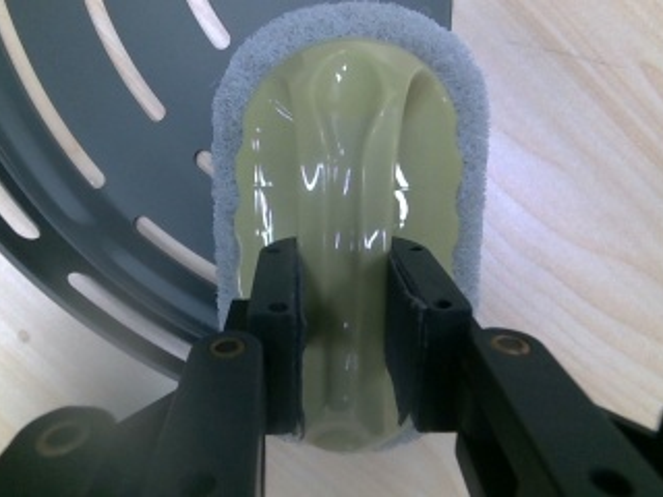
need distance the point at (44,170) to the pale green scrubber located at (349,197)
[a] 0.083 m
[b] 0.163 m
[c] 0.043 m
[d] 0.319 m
[b] 0.163 m
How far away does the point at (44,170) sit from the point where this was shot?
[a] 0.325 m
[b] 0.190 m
[b] 0.190 m
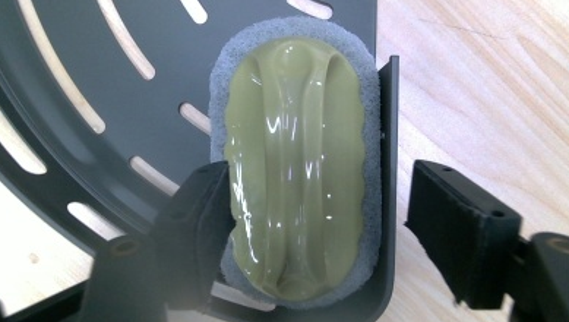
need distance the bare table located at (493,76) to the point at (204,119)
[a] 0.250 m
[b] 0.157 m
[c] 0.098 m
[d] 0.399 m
[b] 0.157 m
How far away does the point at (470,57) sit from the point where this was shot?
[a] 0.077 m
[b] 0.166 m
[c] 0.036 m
[b] 0.166 m
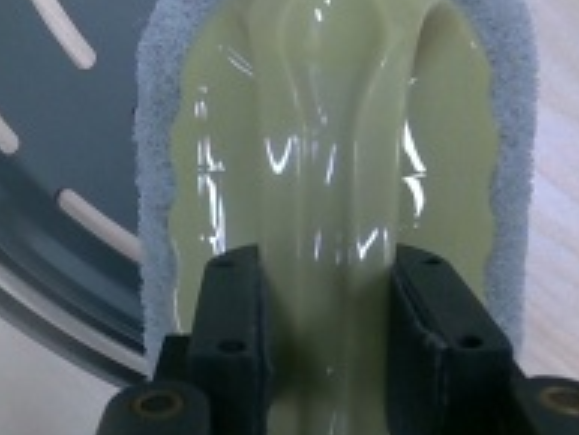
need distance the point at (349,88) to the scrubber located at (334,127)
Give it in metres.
0.006 m
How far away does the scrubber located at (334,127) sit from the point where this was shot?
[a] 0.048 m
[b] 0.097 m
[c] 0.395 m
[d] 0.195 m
[b] 0.097 m
